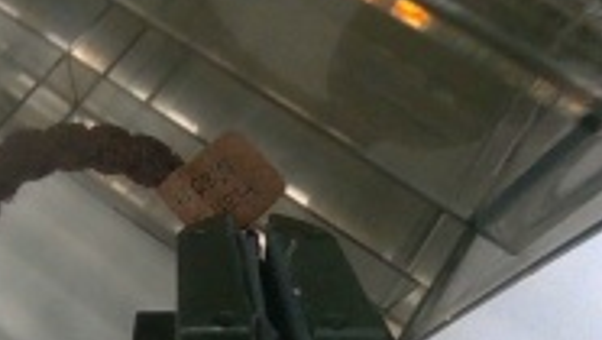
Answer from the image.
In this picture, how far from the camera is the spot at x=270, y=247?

~9.8 cm

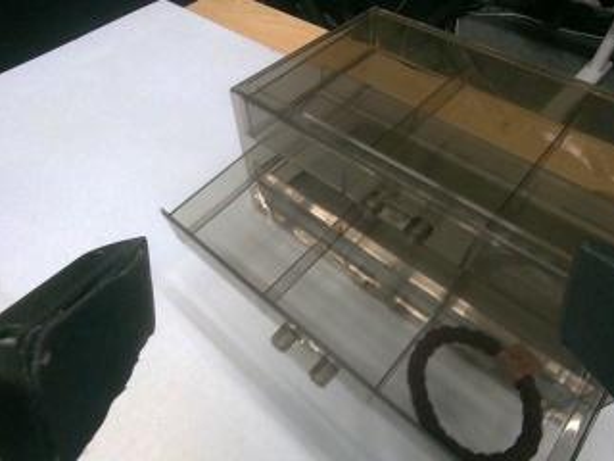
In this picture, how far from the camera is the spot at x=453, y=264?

~19.8 cm

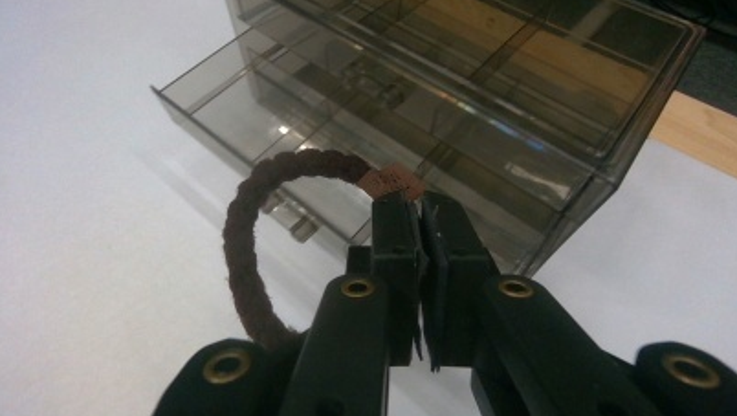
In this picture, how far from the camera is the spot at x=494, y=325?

~6.6 cm

